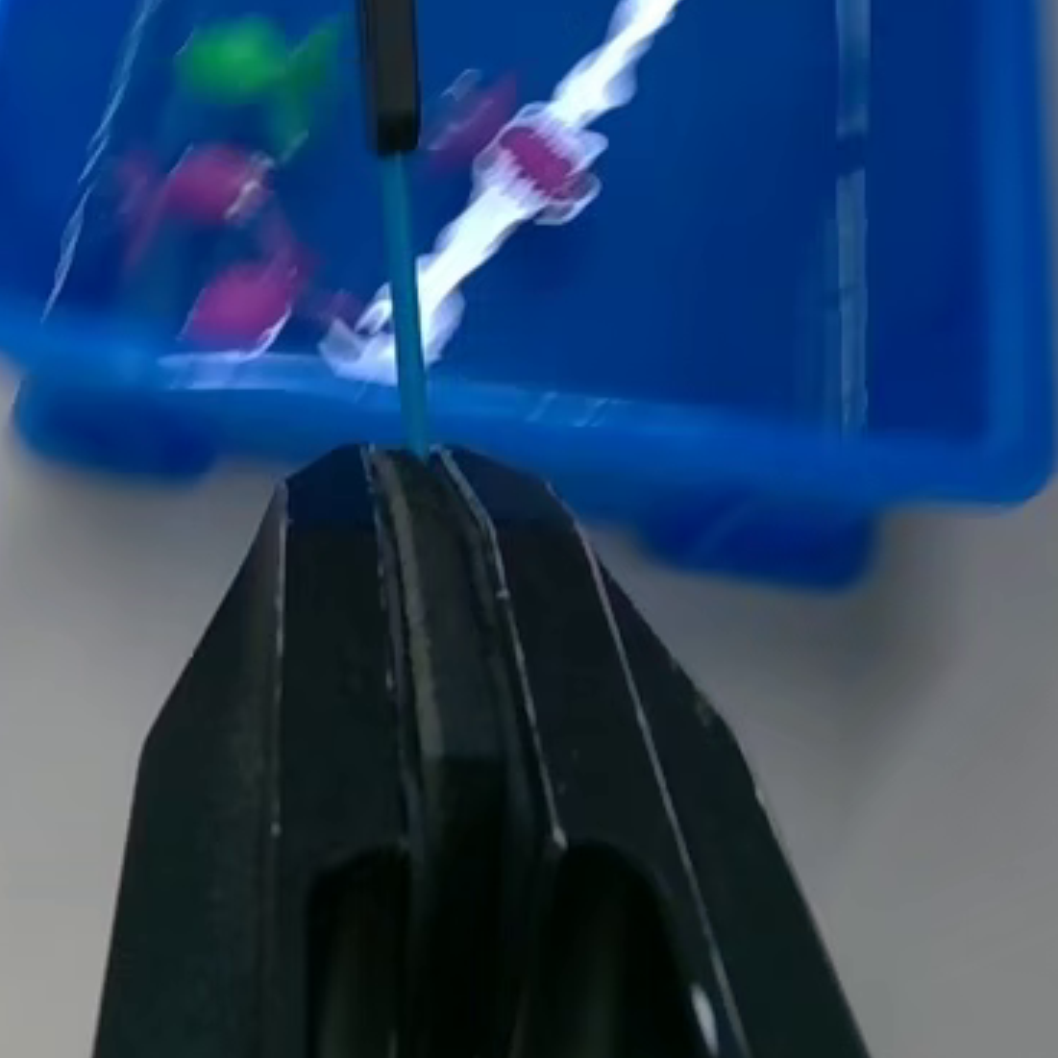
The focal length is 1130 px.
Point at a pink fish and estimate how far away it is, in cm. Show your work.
Pixel: (214, 183)
Edges: (125, 212), (265, 191)
Size in the image = sqrt((265 - 125)^2 + (212 - 191)^2) = 142 px
True size: about 3.3 cm
Depth = focal length * true size / size in the image = 1130 * 3.3 / 142 = 26.3 cm
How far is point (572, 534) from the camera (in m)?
0.07
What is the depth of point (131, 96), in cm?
27.5
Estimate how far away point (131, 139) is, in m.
0.27
